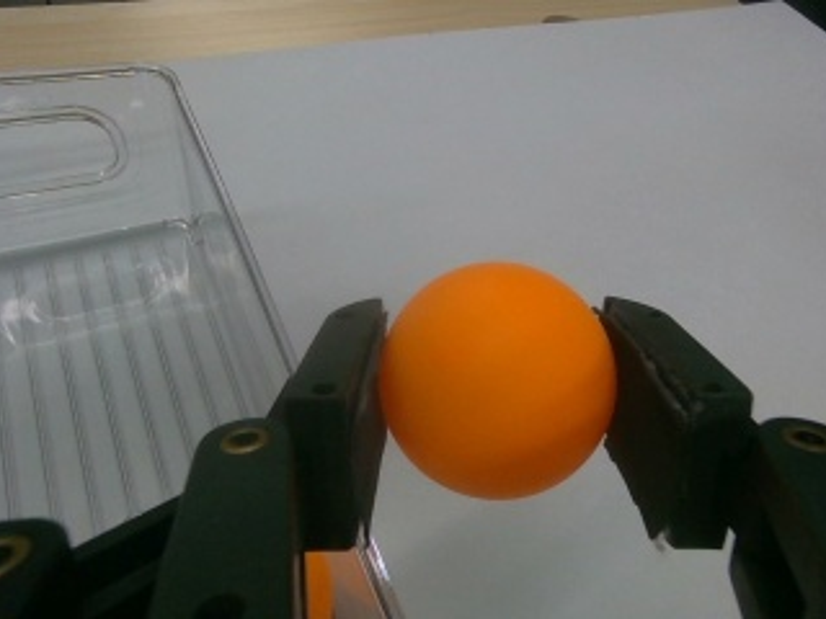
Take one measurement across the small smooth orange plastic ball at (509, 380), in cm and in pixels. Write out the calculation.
Physical size ≈ 3.6 cm
Edge pixels: (380, 380), (615, 380)
Size in the image = 615 - 380 = 235 px
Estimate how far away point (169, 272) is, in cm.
22.8
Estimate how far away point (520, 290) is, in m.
0.080
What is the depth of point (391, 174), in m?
0.288
